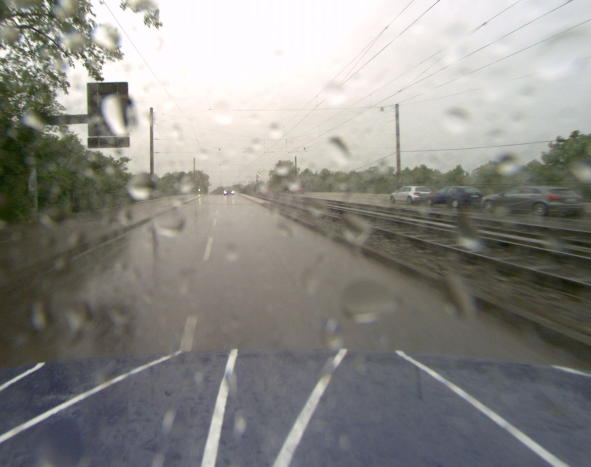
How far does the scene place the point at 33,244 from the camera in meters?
7.94

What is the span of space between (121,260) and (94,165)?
1692cm

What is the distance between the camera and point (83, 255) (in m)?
7.66

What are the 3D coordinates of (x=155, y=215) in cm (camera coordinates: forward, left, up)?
(1708, 798, 96)

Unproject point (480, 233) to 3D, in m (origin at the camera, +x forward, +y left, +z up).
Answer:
(10.53, -5.10, 0.11)

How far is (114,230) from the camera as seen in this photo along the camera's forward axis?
35.4ft

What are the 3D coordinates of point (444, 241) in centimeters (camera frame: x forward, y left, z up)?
(945, -372, -13)

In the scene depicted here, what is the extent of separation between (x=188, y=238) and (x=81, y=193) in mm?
12760

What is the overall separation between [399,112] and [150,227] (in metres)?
37.4

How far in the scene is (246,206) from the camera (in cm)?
2337

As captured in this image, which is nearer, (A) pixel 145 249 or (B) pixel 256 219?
(A) pixel 145 249

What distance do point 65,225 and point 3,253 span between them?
214 inches

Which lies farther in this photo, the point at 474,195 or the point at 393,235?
the point at 474,195

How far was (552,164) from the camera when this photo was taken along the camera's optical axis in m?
30.5

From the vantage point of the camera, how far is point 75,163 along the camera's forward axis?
2018cm

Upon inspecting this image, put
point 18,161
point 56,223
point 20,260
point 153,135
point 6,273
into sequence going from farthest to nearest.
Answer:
point 153,135 → point 56,223 → point 18,161 → point 20,260 → point 6,273

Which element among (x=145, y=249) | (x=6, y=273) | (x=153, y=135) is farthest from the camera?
(x=153, y=135)

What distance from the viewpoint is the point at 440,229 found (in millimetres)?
10702

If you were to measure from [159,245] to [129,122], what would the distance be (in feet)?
25.2

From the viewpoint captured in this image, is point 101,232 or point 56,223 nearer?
point 101,232

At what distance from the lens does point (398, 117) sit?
4160 cm

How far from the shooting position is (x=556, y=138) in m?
29.4

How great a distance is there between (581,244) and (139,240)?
11759 millimetres
